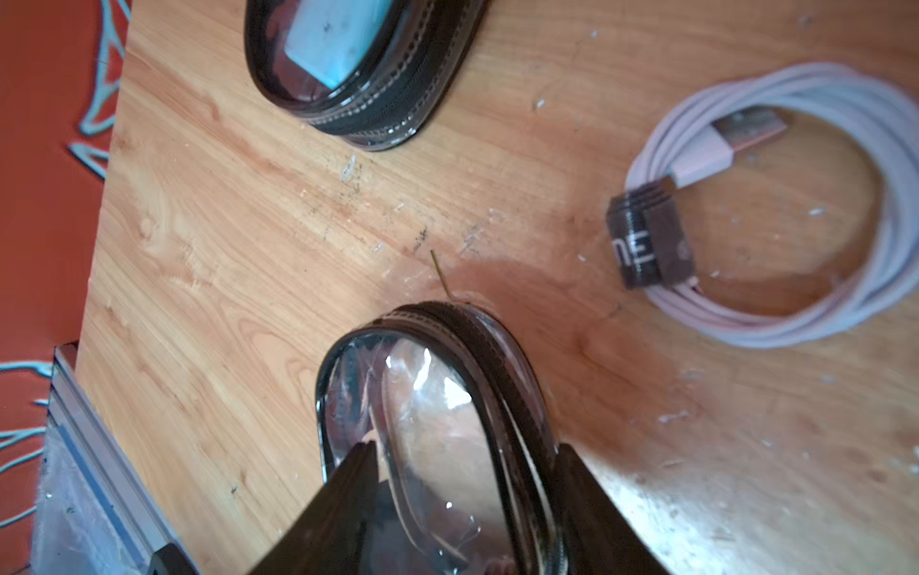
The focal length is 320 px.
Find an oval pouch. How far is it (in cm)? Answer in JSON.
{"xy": [355, 64], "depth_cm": 9.6}
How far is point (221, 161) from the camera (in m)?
0.184
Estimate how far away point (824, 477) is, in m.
0.084
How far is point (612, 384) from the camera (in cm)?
10.4
